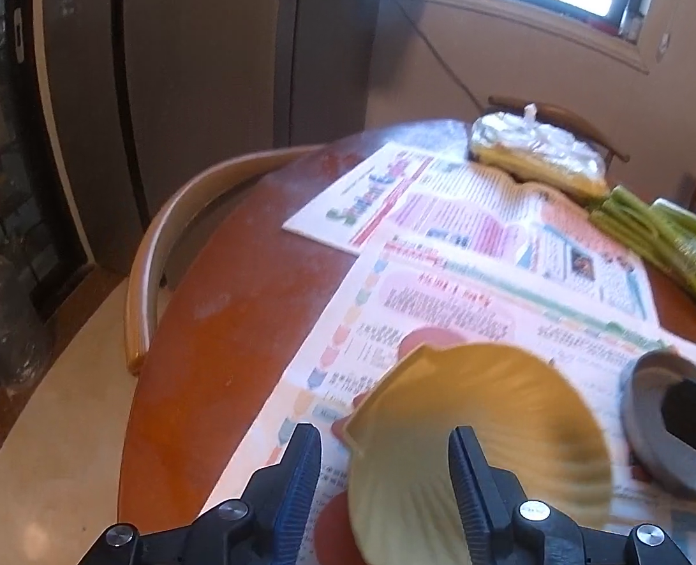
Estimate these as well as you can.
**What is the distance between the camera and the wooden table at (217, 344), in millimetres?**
252 mm.

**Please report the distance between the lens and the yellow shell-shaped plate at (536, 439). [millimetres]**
189 mm.

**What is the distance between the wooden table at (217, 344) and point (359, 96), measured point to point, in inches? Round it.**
46 in.

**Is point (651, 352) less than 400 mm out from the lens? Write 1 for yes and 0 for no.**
1

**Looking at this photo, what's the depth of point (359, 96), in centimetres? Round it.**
121 cm.

